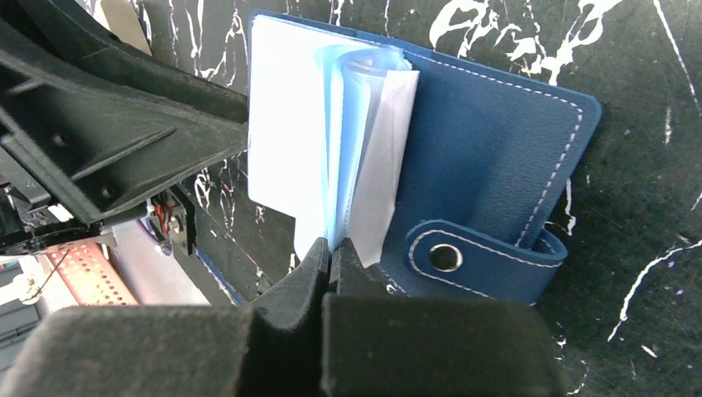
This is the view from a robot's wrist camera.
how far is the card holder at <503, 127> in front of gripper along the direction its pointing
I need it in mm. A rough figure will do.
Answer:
The card holder at <503, 127> is 13 mm ahead.
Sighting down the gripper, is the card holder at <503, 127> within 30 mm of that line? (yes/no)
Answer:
no
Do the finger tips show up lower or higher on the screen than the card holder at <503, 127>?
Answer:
The finger tips are lower in the camera image.
